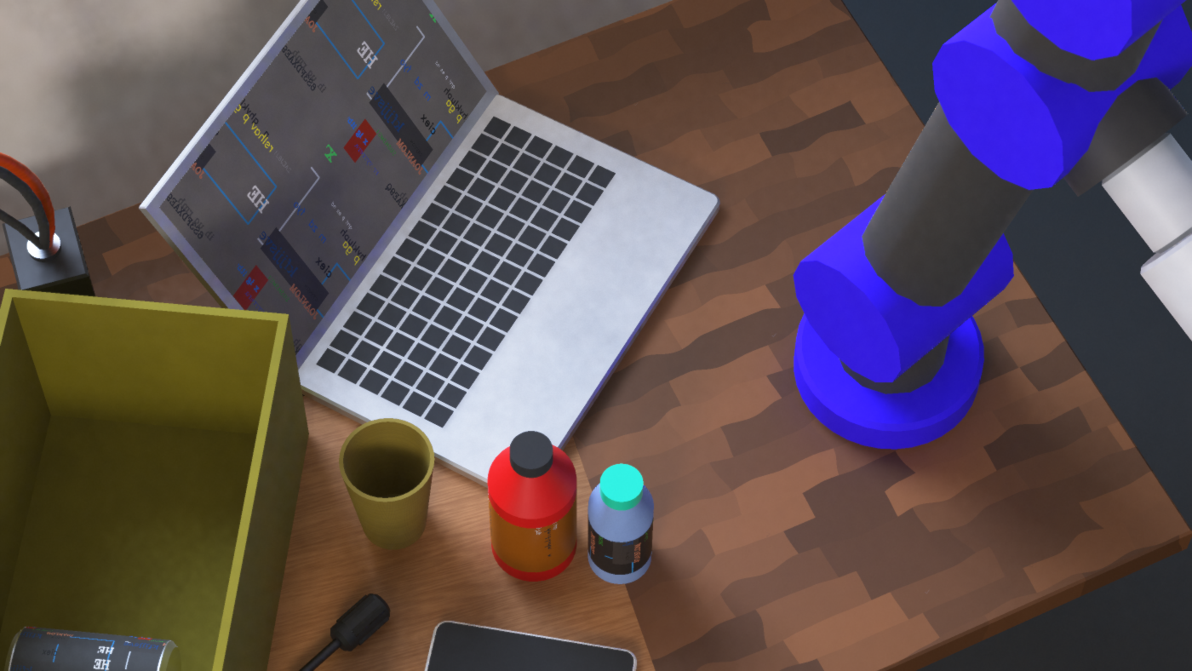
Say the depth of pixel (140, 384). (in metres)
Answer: Pixel (140, 384) sits about 2.04 meters away.
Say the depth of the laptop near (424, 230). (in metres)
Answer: The laptop near (424, 230) sits about 2.17 meters away.
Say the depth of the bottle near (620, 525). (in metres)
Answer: The bottle near (620, 525) sits about 1.96 meters away.
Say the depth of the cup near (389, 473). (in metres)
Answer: The cup near (389, 473) sits about 2.04 meters away.
